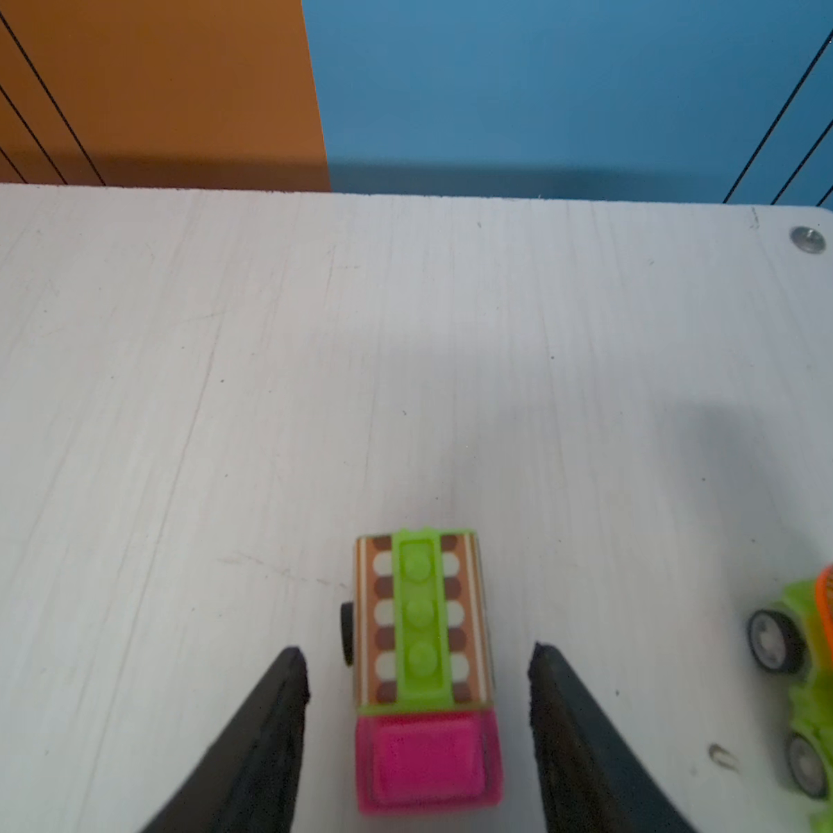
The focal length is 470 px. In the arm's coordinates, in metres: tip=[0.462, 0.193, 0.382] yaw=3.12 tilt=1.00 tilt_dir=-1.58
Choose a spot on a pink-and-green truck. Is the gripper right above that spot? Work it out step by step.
Pink-and-green truck: at (425, 670)
Where the gripper would land: (411, 669)
Error right in the image ≈ 0.002 m
Error up in the image ≈ -0.001 m
Image right, in the arm's axes = (cos(yaw), sin(yaw)) = (cos(3.12), sin(3.12)) = (-1.000, 0.022)
Image up, in the arm's axes = (-sin(yaw), cos(yaw)) = (-0.022, -1.000)
Move = error right × image right + error up × image up = 0.002 × (-1.000, 0.022) + (-0.001) × (-0.022, -1.000) = (-0.002, 0.001) m
Target = tip + move = (0.462, 0.193) + (-0.002, 0.001) = (0.460, 0.194) m
Length of the move = √((-0.002)² + 0.001²) = 0.002 m
Lined up (within 0.02 m)? 0.002 < 0.02, so yes
